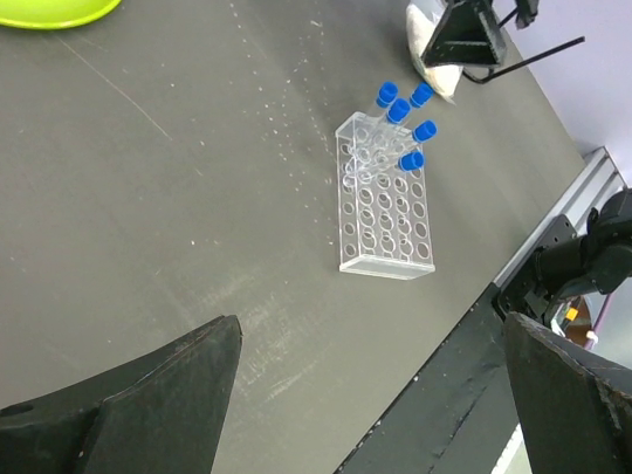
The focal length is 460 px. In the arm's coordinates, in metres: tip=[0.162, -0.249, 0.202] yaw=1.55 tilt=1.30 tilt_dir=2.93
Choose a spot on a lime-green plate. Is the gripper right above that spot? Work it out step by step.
Lime-green plate: at (64, 8)
Going straight down, the gripper lands at: (209, 383)
Error right in the image ≈ -0.129 m
Error up in the image ≈ 0.229 m
Image right, in the arm's axes = (cos(yaw), sin(yaw)) = (cos(1.55), sin(1.55)) = (0.021, 1.000)
Image up, in the arm's axes = (-sin(yaw), cos(yaw)) = (-1.000, 0.021)
Move = error right × image right + error up × image up = -0.129 × (0.021, 1.000) + 0.229 × (-1.000, 0.021) = (-0.232, -0.124) m
New position = tip + move = (0.162, -0.249) + (-0.232, -0.124) = (-0.070, -0.373) m
Distance to move = √((-0.232)² + (-0.124)²) = 0.263 m
Lined up (within 0.02 m)? 0.263 ≥ 0.02, so no
